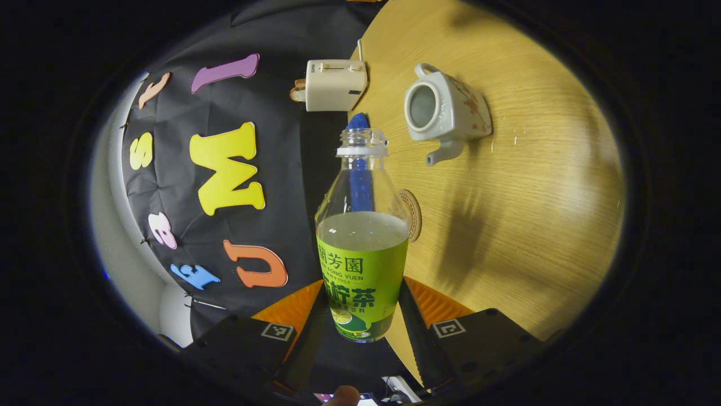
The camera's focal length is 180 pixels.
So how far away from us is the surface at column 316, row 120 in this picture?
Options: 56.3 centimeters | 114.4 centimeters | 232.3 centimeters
56.3 centimeters
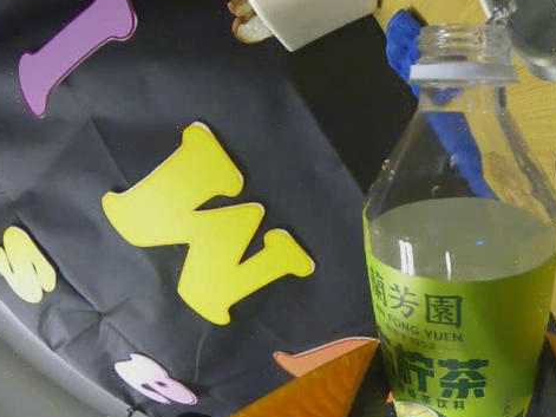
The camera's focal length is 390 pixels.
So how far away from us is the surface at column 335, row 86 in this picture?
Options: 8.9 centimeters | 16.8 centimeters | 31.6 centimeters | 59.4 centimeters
59.4 centimeters
